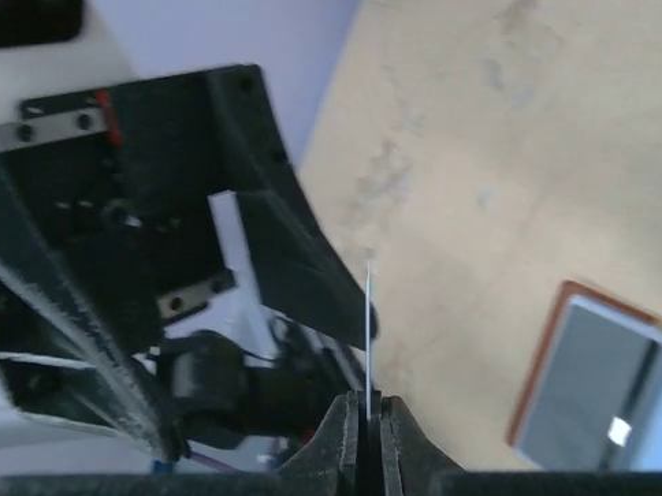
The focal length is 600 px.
Camera distance of the surface at (442, 243), in meters? Number only. 0.443
Give me the range from the camera to the surface at (285, 205). Give it in meters. Number only. 0.226
I'm trying to tell which is farther from the camera, the surface at (468, 186) or the surface at (147, 339). surface at (468, 186)
Could you check which is nearer to the camera, the surface at (67, 202) or the surface at (521, 163)? surface at (67, 202)
I'd like to know the distance between the surface at (285, 205) and the surface at (521, 163). Give it in meters. Number only. 0.215
The surface at (610, 11): more than 0.7 meters from the lens or not? no
